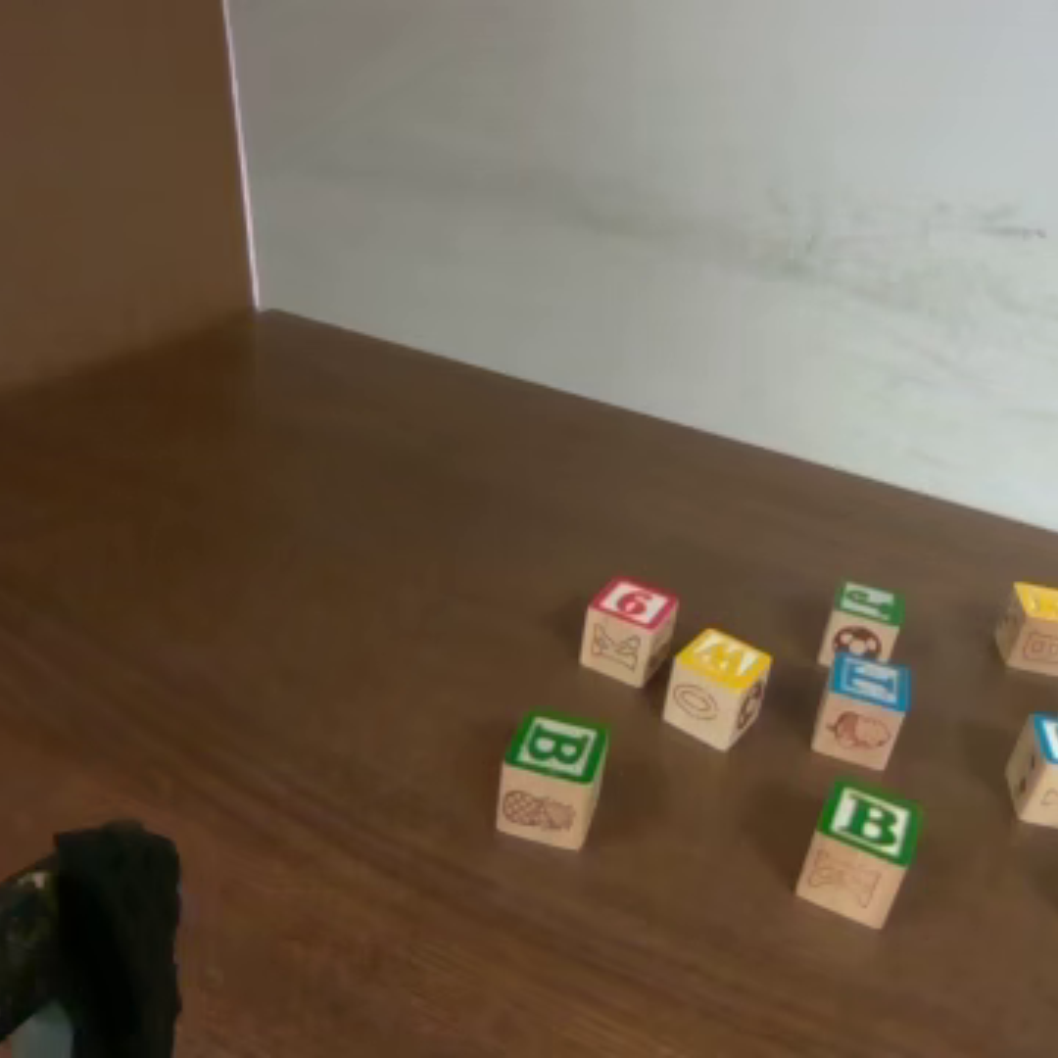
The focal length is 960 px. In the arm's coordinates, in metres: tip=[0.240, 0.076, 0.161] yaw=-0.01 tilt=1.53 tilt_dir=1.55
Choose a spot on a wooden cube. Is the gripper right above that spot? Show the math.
Wooden cube: pixel (551, 762)
Spot straight below the gripper: below the picture
Error right in the picture ≈ -0.010 m
Error up in the picture ≈ 0.169 m
Picture right, in the arm's axes = (cos(yaw), sin(yaw)) = (cos(-0.01), sin(-0.01)) = (1.000, -0.010)
Picture up, in the arm's axes = (-sin(yaw), cos(yaw)) = (0.010, 1.000)
Move = error right * picture right + error up * picture up = -0.010 * (1.000, -0.010) + 0.169 * (0.010, 1.000) = (-0.008, 0.169) m
Target = tip + move = (0.240, 0.076) + (-0.008, 0.169) = (0.232, 0.245) m
Distance to move = sqrt((-0.008)^2 + 0.169^2) = 0.169 m
Lined up (within 0.02 m)? 0.169 >= 0.02, so no
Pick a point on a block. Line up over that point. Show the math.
Block: pixel (859, 856)
Spot straight below the gripper: below the picture
Error right in the picture ≈ 0.091 m
Error up in the picture ≈ 0.146 m
Picture right, in the arm's axes = (cos(yaw), sin(yaw)) = (cos(-0.01), sin(-0.01)) = (1.000, -0.010)
Picture up, in the arm's axes = (-sin(yaw), cos(yaw)) = (0.010, 1.000)
Move = error right * picture right + error up * picture up = 0.091 * (1.000, -0.010) + 0.146 * (0.010, 1.000) = (0.092, 0.145) m
Target = tip + move = (0.240, 0.076) + (0.092, 0.145) = (0.332, 0.221) m
Distance to move = sqrt(0.092^2 + 0.145^2) = 0.172 m
Lined up to begin with (within 0.02 m)? 0.172 >= 0.02, so no
